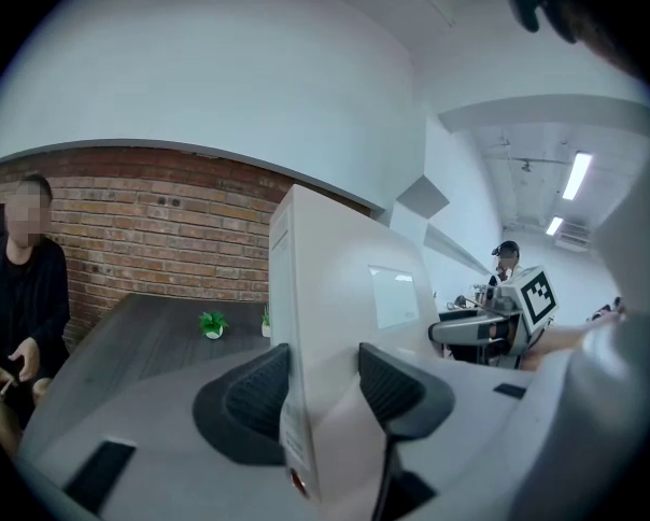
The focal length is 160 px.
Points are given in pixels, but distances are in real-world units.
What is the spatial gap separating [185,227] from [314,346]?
0.816m

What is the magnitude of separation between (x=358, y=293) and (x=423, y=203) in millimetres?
1081

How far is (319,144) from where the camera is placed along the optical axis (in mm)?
654

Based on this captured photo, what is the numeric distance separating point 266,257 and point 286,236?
0.743 meters

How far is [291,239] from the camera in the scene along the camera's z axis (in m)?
0.106

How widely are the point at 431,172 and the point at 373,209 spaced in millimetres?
396

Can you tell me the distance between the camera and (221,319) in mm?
476

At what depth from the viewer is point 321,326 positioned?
9.4cm

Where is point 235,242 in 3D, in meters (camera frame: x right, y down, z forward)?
(-0.427, -0.086, 0.710)

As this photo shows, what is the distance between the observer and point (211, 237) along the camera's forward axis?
65.1 cm

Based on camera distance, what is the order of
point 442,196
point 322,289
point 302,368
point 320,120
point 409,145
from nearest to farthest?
point 302,368 → point 322,289 → point 320,120 → point 409,145 → point 442,196

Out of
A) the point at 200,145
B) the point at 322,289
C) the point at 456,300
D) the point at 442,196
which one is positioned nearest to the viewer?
the point at 322,289

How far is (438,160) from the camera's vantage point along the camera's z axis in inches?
30.12

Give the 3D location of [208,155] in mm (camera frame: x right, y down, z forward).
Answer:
(-517, -473, 555)

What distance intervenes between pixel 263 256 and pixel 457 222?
1.869 m

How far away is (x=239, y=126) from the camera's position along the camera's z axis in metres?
0.483

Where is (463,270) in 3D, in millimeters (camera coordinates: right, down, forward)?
(2307, 159, 2235)

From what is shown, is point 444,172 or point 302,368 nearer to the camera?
point 302,368

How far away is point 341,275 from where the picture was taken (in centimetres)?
11.1

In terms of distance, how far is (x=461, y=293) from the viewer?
2.431 metres

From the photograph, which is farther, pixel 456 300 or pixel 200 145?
pixel 456 300

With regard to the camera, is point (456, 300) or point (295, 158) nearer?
point (295, 158)

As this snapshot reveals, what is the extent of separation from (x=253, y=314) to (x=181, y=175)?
28.14 inches
